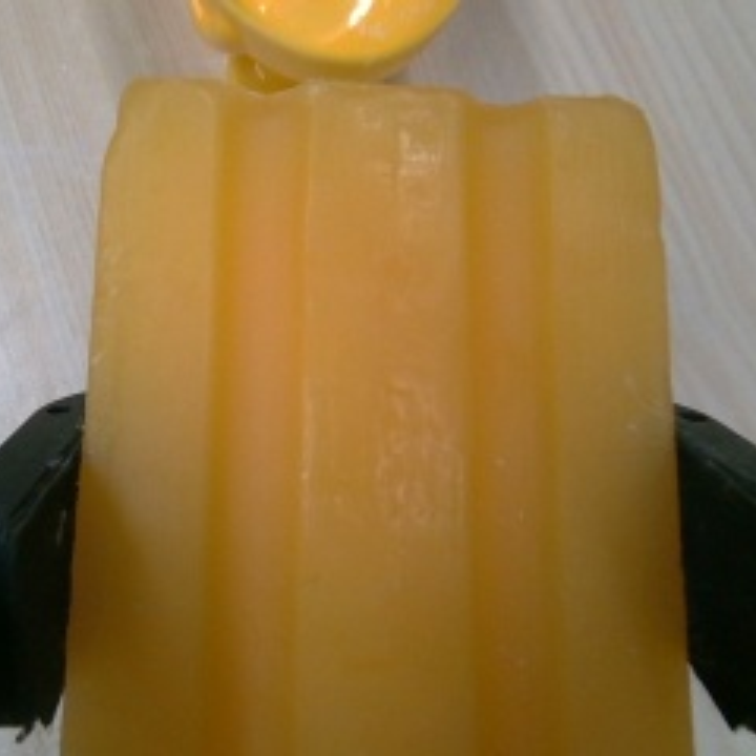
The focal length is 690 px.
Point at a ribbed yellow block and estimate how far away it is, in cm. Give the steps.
Location: (376, 565)
Edge pixels: (89, 418), (669, 418)
Span in the image = 669 - 89 = 580 px
Physical span ~ 6.6 cm
Distance from the camera = focal length * physical span / span in the image = 690 * 6.6 / 580 = 7.9 cm
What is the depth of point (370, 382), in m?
0.076
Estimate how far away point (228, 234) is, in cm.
8.0
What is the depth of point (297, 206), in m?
0.080
